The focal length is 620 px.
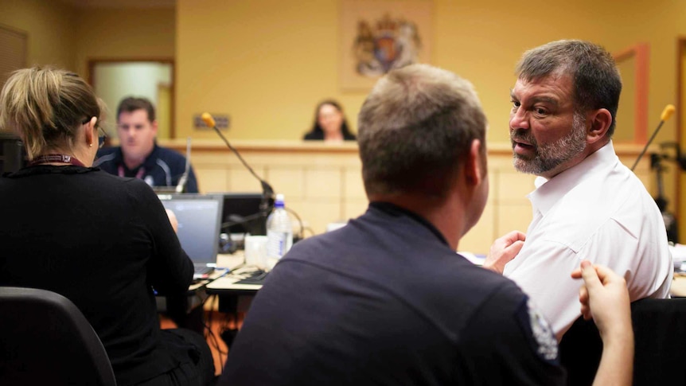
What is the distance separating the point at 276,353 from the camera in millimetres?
712

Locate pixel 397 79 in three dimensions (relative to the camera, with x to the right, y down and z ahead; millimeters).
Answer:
(69, -142, 785)

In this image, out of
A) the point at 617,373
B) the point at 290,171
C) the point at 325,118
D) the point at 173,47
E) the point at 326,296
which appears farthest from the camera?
the point at 173,47

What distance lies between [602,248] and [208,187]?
10.3ft

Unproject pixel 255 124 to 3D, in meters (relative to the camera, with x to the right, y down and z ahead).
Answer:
(-0.85, -0.66, 6.05)

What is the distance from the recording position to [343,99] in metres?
6.01

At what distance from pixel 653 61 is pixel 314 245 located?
5.67m

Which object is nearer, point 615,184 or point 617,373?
point 617,373

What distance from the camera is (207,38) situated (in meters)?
6.01

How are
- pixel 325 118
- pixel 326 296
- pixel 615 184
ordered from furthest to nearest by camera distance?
pixel 325 118 > pixel 615 184 > pixel 326 296

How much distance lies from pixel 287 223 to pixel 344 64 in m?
3.79

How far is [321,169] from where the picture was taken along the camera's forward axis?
3980 millimetres

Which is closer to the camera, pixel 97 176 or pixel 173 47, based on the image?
pixel 97 176

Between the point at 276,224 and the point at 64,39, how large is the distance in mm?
5585

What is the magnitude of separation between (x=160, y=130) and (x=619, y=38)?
5.67 meters

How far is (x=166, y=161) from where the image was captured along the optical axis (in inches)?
131

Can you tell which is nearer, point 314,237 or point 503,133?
point 314,237

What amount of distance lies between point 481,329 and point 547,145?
93cm

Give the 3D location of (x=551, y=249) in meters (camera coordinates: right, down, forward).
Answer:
(0.42, 0.11, 1.25)

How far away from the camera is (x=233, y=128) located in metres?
6.04

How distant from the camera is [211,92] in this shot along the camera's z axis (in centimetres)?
604

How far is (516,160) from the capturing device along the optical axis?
1579 mm

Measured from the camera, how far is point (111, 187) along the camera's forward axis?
1.38 meters
